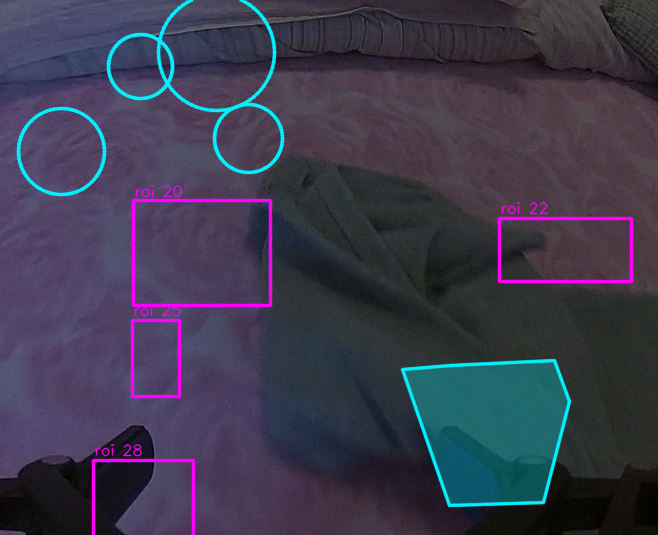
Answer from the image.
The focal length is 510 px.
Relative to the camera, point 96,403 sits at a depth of 0.332 m.
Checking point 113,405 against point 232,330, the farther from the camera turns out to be point 232,330.
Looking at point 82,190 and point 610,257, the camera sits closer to point 82,190.
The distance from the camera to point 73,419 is 0.321 m.
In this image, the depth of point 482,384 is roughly 0.306 m.
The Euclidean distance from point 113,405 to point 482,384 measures 0.252 m.
